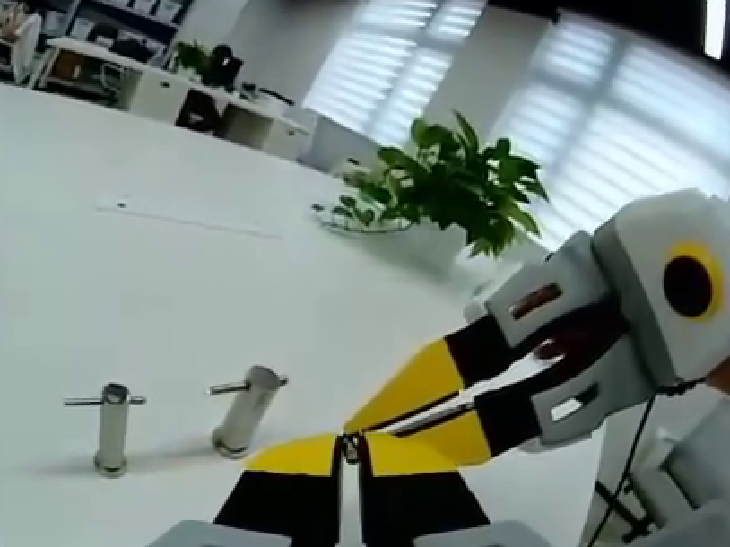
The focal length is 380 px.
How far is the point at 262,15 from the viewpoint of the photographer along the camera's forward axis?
4.466 m

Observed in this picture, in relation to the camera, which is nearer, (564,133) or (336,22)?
(564,133)

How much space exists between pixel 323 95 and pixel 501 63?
2.151 meters

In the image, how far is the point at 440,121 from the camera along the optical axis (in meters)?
2.913

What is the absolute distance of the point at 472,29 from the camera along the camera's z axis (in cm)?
276.8

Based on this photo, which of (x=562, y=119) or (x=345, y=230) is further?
(x=562, y=119)

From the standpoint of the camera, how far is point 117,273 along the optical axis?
29.0 centimetres

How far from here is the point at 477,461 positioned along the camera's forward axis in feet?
0.396

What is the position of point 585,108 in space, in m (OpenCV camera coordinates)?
(1.567, -1.143, 2.161)

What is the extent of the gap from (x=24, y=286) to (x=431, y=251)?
30.89 inches

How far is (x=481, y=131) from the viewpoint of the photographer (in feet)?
8.785

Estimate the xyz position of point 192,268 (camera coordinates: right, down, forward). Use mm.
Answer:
(-181, -5, 371)

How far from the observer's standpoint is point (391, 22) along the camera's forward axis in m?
3.513

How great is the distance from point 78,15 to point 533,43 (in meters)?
4.927

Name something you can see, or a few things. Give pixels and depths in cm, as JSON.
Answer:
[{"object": "green plant", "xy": [456, 182], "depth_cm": 76.6}]

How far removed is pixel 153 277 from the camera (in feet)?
1.042

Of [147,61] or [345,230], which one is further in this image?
[147,61]

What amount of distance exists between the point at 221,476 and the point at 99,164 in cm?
49.8
